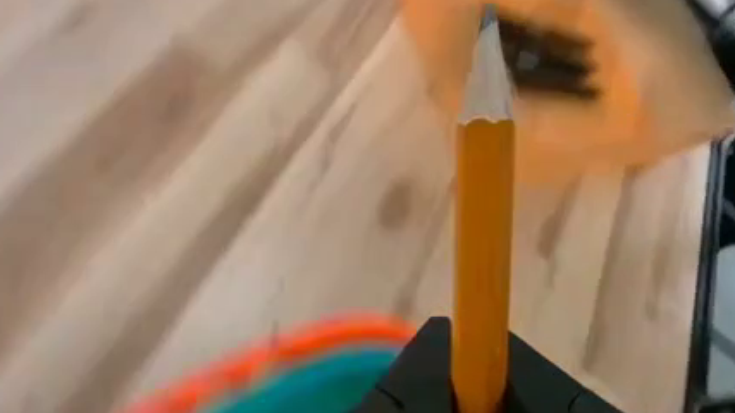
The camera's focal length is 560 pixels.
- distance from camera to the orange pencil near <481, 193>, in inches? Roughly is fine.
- About 3in
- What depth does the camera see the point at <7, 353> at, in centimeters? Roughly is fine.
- About 23cm
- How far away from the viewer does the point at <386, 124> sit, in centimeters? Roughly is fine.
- About 36cm
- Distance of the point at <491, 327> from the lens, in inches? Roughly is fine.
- About 3in
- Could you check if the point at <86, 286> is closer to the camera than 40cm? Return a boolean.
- True
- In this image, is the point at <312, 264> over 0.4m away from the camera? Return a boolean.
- False
